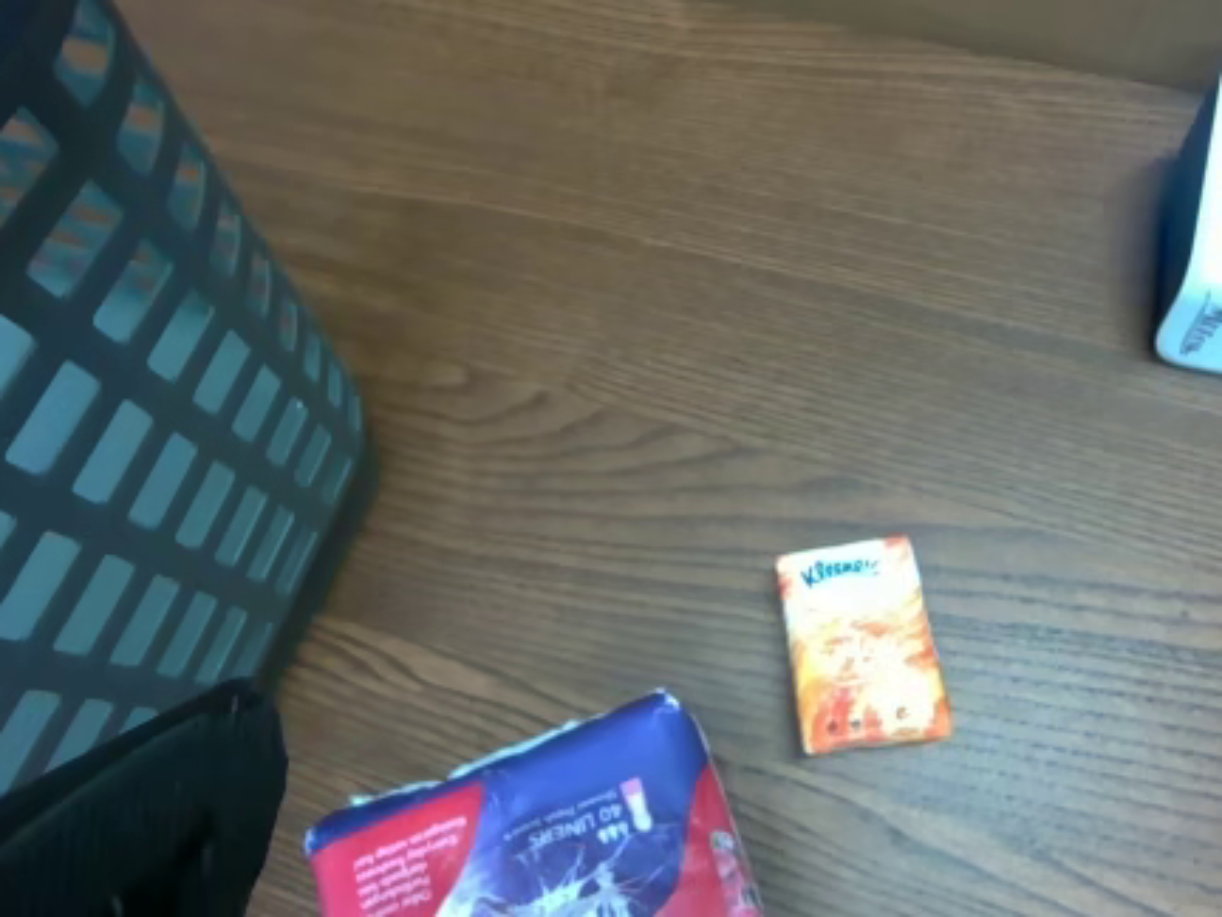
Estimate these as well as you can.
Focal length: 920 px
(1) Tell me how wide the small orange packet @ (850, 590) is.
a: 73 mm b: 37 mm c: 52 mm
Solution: c
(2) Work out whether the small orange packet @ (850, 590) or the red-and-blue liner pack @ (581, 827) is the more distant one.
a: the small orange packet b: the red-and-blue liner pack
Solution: a
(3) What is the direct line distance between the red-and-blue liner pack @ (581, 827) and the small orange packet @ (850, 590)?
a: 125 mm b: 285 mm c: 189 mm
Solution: a
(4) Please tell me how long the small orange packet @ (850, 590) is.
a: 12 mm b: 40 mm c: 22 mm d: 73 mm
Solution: d
